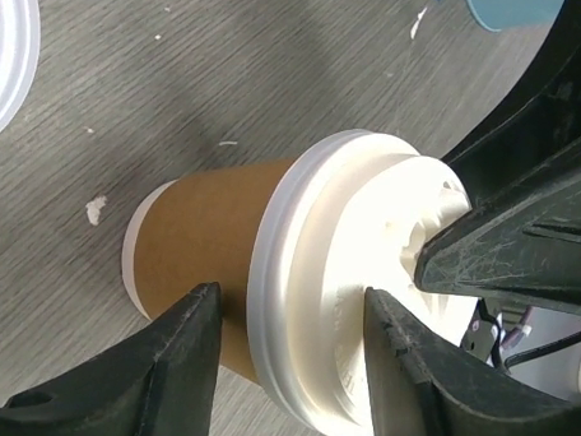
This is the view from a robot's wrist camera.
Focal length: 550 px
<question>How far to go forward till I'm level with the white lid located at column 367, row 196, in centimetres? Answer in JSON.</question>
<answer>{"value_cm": 1.6}</answer>
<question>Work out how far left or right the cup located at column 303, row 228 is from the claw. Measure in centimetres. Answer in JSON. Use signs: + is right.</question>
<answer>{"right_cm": 0.4}</answer>
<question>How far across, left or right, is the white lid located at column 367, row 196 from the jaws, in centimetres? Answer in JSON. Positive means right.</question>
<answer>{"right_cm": 2.0}</answer>
